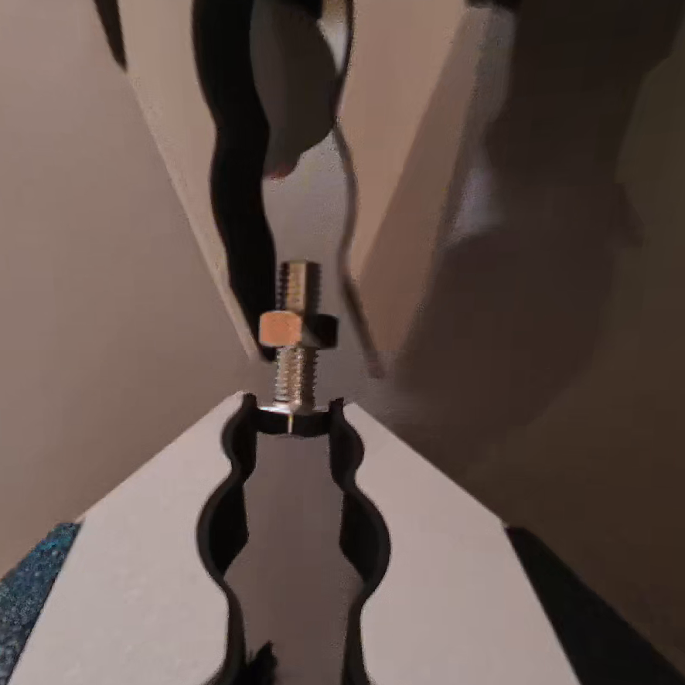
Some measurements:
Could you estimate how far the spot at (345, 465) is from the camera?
Approximately 12.0 centimeters.
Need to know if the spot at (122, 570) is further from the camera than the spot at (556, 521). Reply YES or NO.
NO.
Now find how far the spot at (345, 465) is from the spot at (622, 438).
Approximately 6.1 centimeters.
